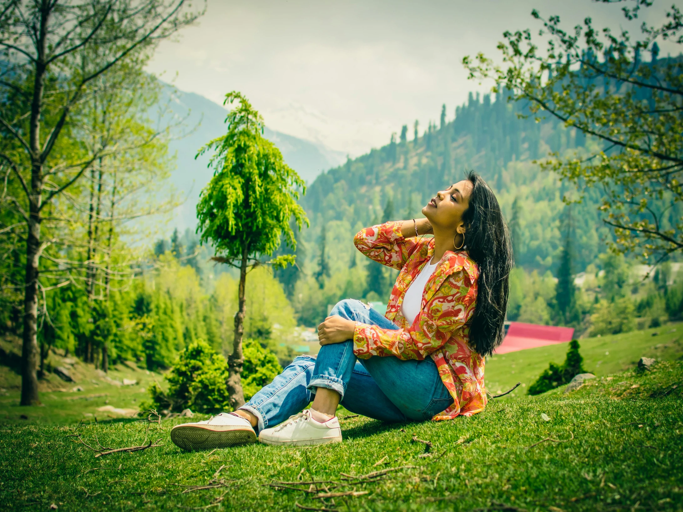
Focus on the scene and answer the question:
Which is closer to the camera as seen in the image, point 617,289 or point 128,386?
point 128,386

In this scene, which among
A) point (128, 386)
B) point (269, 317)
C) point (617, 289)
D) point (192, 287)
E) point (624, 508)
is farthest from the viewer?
point (617, 289)

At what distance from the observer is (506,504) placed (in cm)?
197

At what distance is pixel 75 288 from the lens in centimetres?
2391

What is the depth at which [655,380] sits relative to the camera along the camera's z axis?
5.74m

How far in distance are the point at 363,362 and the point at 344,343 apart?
28cm

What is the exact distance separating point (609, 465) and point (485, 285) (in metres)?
1.39

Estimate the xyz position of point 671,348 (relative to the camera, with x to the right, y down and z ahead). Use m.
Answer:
(12.37, 3.45, 17.10)

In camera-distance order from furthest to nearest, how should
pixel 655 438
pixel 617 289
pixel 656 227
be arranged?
pixel 617 289
pixel 656 227
pixel 655 438

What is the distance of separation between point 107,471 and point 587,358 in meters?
27.2

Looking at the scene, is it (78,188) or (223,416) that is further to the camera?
(78,188)

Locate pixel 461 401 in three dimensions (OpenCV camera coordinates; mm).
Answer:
(938, 1140, 3572)

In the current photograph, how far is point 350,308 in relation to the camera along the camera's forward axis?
11.6ft

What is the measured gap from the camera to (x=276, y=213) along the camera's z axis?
9664 millimetres

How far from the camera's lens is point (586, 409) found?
12.2 feet

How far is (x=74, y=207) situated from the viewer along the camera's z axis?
50.0ft

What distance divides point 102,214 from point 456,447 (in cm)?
1800

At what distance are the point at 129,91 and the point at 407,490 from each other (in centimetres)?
2203

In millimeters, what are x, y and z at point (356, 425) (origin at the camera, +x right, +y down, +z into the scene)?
(149, 1636, 4391)

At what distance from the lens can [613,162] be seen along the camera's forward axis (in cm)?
925

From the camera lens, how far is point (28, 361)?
12187 millimetres

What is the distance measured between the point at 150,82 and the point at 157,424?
16.2m

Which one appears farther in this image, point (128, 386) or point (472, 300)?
point (128, 386)
